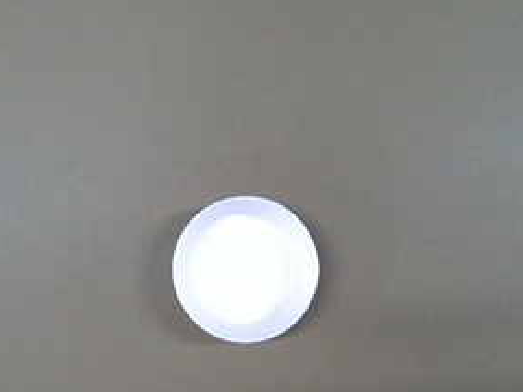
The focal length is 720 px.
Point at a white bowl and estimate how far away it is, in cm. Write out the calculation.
Position in the image: (248, 270)
Edge pixels: (170, 269), (320, 269)
Size in the image = 320 - 170 = 150 px
Real size ~ 12.7 cm
Distance from the camera = focal length * real size / size in the image = 720 * 12.7 / 150 = 61.0 cm
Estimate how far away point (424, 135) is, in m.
0.625
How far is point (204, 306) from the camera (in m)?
0.621
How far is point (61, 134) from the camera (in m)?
0.624
